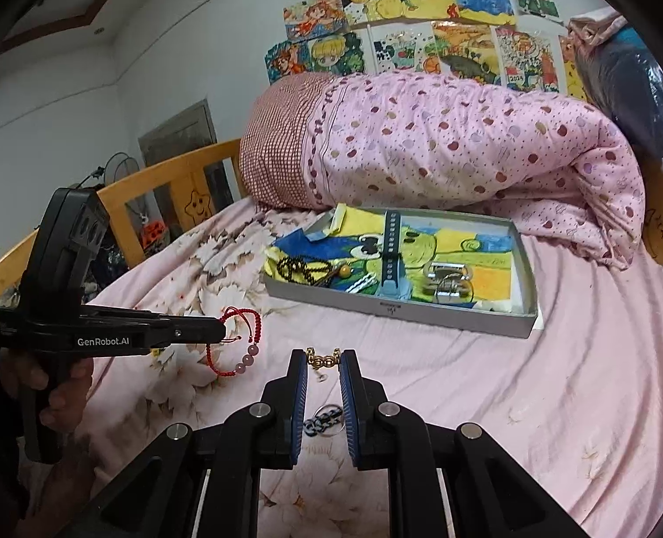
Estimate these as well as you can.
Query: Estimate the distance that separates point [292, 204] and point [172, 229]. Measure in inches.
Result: 74 inches
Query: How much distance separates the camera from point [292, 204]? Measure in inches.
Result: 25 inches
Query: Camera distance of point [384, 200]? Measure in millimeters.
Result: 506 millimeters
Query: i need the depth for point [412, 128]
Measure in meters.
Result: 0.42 meters
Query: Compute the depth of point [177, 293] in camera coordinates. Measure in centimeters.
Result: 40 centimeters
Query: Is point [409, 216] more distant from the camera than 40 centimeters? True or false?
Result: True
